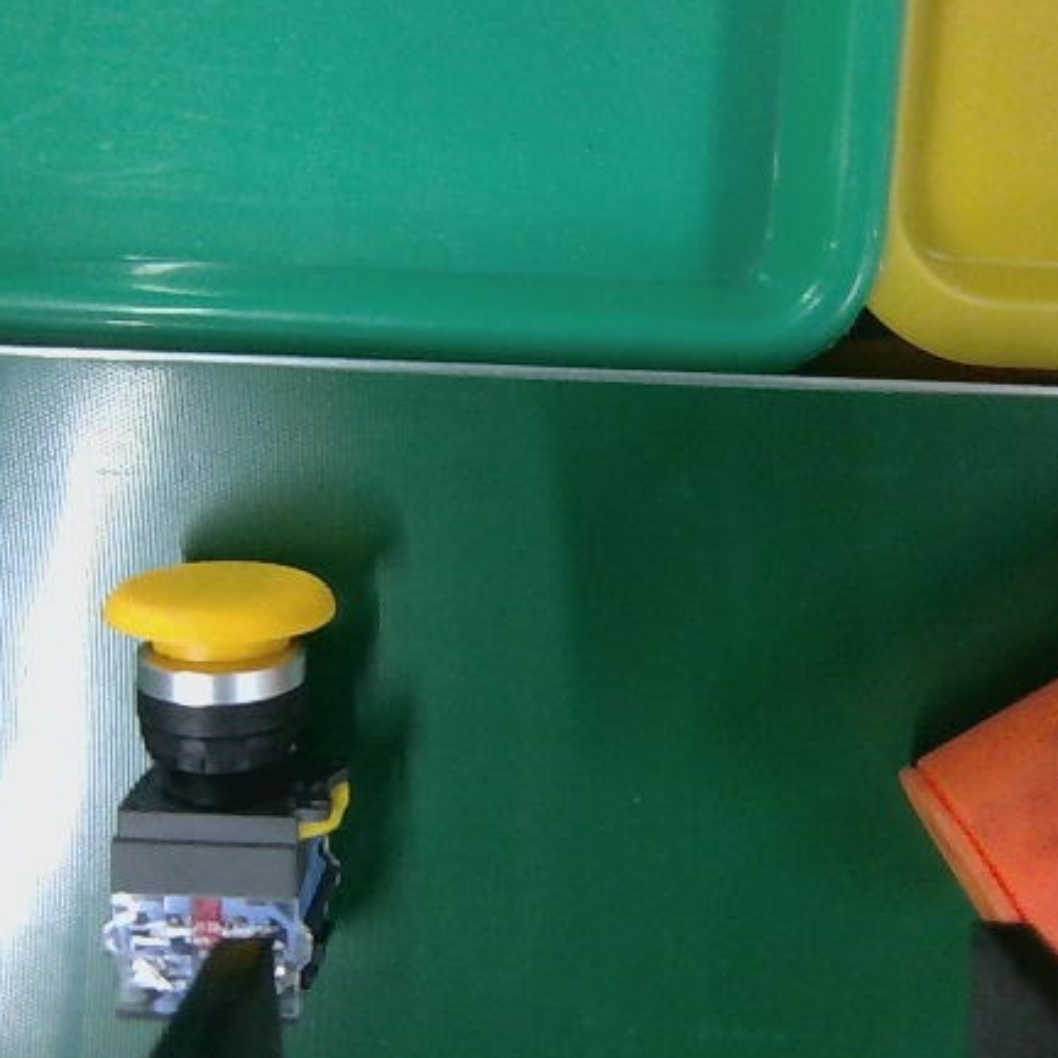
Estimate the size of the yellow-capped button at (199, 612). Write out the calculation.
True span ≈ 3.9 cm
Edges: (104, 612), (334, 612)
Span in pixels = 334 - 104 = 230 px
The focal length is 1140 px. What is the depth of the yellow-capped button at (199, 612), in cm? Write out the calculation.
Distance = focal length · true span / span in pixels = 1140 · 3.9 / 230 = 19.3 cm
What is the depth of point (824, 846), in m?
0.219
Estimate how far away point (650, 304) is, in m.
0.251
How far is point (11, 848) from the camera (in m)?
0.222
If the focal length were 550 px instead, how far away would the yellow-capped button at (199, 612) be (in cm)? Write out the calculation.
Distance = focal length · true span / span in pixels = 550 · 3.9 / 230 = 9.3 cm
